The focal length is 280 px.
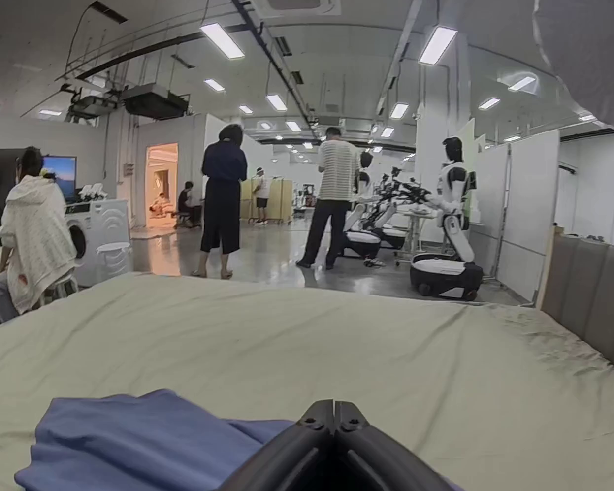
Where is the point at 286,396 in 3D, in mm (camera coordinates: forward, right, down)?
(456, -42, 270)

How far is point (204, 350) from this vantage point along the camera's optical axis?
598 millimetres

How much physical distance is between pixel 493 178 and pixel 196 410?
404.1cm

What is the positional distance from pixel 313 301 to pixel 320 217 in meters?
2.296

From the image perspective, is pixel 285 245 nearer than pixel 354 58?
Yes

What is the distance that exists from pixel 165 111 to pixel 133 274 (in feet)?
22.902

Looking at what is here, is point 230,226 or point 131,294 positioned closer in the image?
point 131,294

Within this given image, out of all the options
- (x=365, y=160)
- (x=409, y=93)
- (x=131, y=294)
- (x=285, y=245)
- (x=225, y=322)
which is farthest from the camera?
(x=409, y=93)

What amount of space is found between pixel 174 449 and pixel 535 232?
10.334 feet

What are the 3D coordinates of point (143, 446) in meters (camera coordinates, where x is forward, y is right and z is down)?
(0.296, -0.253, 0.283)

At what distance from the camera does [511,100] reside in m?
6.168

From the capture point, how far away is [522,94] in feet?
18.981

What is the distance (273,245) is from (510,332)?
14.660 feet

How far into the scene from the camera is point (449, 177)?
232.1 cm

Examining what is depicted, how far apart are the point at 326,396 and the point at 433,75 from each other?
7.076 metres

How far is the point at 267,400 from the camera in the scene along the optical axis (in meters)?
0.441

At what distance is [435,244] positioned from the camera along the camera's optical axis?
17.737 feet

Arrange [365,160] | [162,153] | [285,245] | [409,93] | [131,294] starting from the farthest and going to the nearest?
[162,153] → [409,93] → [285,245] → [365,160] → [131,294]

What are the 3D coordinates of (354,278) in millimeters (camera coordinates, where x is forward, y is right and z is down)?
(2992, 517, 359)

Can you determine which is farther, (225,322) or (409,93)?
(409,93)

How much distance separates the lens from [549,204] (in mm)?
1956

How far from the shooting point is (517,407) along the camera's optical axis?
0.382 metres

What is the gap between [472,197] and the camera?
3231mm
